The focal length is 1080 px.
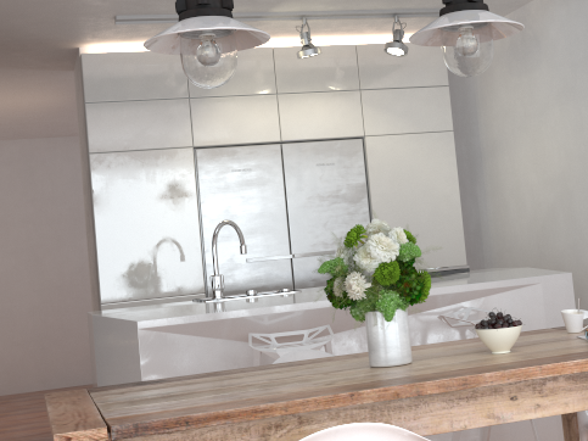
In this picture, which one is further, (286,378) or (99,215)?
(99,215)

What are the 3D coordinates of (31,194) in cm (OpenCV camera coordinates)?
(-262, -27, 1109)

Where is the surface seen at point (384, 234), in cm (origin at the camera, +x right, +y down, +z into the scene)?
(27, 4, 324)

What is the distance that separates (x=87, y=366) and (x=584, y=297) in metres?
6.28

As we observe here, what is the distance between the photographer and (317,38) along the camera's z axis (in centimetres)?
715

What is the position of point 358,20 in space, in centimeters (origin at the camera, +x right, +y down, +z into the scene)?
(40, -125, 667)

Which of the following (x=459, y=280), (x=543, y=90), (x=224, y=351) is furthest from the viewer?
(x=543, y=90)

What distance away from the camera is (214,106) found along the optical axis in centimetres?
688

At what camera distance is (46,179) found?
11.1 meters

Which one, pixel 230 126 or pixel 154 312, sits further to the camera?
pixel 230 126

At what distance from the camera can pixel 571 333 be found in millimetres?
3654

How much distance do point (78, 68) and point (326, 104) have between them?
161 centimetres

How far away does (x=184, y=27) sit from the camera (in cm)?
306

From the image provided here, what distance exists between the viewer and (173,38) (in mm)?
3285

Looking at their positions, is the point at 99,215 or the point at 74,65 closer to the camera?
the point at 99,215

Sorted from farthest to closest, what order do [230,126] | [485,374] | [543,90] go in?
[230,126] > [543,90] > [485,374]

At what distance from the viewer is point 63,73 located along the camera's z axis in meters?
7.69

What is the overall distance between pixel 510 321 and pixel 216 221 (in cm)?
379

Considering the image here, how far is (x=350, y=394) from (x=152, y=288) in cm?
410

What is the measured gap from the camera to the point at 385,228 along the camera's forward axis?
129 inches

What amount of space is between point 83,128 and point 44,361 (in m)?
4.63

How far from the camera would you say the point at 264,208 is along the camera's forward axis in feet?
22.8

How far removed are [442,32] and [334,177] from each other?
12.1 ft
